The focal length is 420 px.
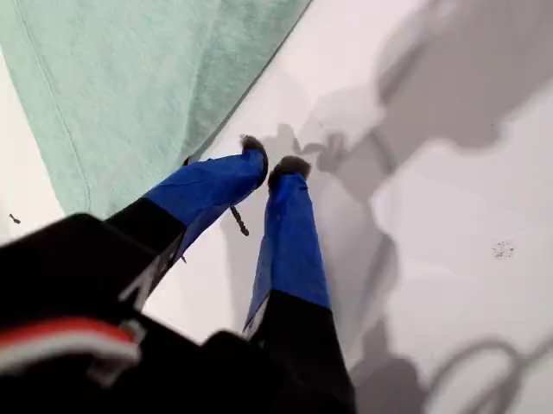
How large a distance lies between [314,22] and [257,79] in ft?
0.115

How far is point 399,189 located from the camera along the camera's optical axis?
6.96 inches

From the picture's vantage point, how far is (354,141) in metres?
0.182

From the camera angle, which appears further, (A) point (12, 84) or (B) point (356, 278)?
(A) point (12, 84)

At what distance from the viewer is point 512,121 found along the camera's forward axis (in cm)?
15.7

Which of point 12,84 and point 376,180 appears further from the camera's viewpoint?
point 12,84

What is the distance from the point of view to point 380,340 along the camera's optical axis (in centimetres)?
18.8

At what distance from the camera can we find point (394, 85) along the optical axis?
0.567 feet

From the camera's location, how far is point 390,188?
7.02 inches

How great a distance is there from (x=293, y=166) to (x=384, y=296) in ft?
0.231

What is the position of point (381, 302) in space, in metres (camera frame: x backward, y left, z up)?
(-0.186, -0.047, -0.042)

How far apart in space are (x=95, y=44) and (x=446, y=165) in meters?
0.193

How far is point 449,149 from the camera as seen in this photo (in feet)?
0.548

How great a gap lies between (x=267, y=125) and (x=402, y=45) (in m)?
0.066

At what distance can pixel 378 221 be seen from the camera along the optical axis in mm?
182

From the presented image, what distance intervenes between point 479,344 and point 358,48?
0.427 feet

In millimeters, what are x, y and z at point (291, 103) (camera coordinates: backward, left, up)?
(-192, -8, 47)

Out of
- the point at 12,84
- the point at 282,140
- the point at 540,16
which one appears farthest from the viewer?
the point at 12,84

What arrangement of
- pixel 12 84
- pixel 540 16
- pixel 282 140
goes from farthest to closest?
pixel 12 84 → pixel 282 140 → pixel 540 16

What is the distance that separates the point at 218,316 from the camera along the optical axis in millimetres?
223

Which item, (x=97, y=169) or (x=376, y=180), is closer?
(x=376, y=180)

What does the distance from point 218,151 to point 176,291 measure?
3.21 inches

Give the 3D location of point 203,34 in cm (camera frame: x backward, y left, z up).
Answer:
(-20.1, 3.3, 8.1)
